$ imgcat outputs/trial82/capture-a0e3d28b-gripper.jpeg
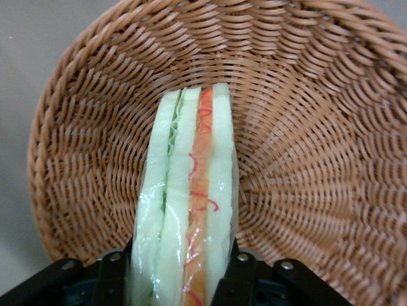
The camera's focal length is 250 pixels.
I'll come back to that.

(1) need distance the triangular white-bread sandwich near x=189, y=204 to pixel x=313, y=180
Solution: 119mm
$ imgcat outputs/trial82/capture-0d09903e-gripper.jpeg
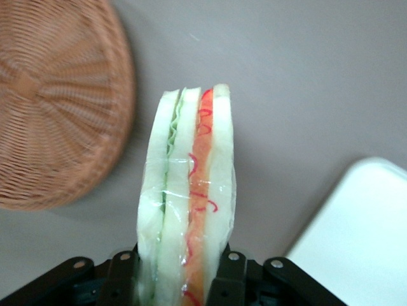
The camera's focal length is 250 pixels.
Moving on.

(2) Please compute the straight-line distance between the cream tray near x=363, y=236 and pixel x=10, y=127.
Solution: 479mm
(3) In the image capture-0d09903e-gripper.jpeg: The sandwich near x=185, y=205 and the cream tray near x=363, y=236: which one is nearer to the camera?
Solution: The sandwich
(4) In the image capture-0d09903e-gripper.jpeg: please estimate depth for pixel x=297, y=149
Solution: 307mm
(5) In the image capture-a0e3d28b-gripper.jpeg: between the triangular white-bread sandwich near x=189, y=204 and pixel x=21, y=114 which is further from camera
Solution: Pixel x=21, y=114
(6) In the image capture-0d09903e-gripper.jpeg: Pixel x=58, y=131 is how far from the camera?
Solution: 313mm
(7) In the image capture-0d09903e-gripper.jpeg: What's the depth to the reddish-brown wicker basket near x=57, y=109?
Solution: 307mm
